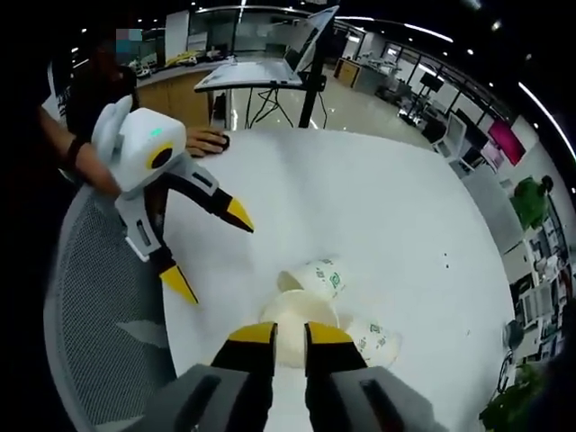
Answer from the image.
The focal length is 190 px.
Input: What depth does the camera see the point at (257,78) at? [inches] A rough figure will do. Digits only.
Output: 14
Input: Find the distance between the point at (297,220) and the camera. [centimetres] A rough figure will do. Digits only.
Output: 34
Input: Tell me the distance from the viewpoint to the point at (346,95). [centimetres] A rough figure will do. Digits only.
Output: 295
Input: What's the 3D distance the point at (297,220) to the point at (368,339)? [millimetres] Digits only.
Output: 229
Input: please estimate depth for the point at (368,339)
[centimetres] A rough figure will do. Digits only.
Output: 20
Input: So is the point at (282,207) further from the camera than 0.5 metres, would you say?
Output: no
